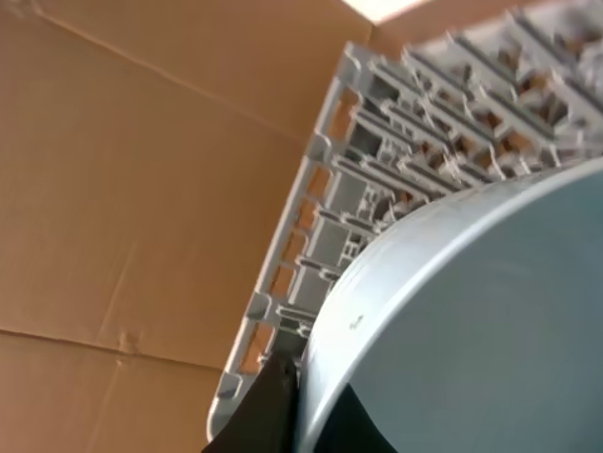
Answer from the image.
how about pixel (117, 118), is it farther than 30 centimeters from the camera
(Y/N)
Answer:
Y
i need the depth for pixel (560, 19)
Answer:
Roughly 31.2 centimeters
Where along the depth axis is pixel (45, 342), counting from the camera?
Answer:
Roughly 53.5 centimeters
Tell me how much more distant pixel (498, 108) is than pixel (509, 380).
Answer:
Roughly 17.2 centimeters
